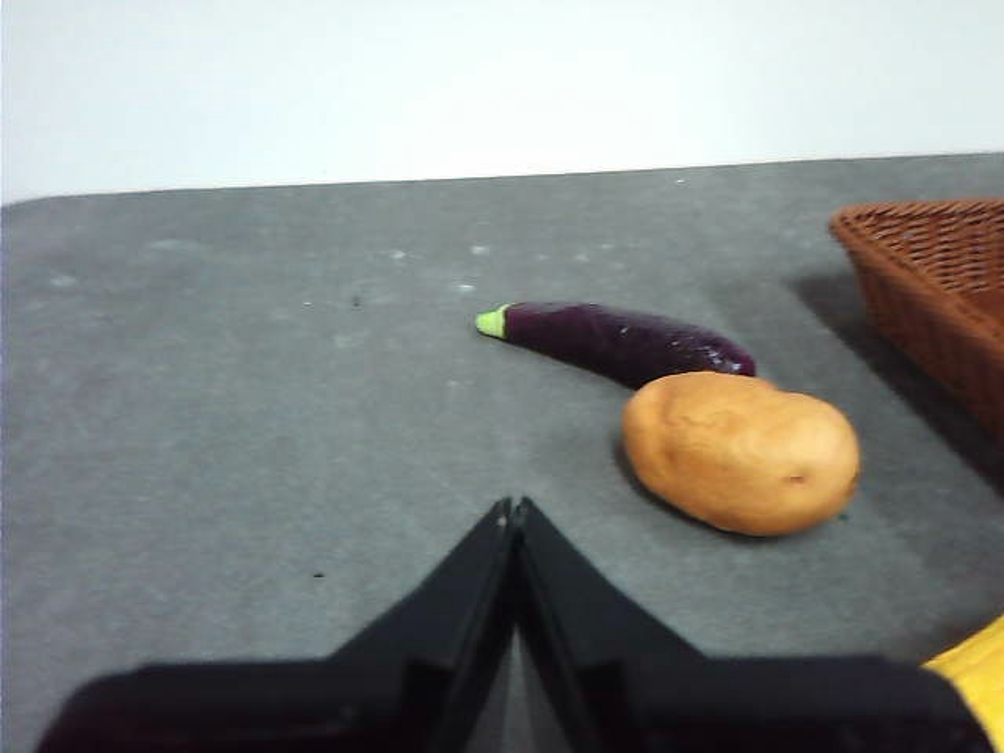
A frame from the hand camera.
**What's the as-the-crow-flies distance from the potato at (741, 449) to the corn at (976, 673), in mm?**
around 100 mm

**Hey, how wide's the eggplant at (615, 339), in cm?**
around 4.0 cm

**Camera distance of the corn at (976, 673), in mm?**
around 200 mm

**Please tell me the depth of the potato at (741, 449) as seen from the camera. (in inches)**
around 10.6 in

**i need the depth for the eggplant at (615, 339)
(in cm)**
around 38.7 cm

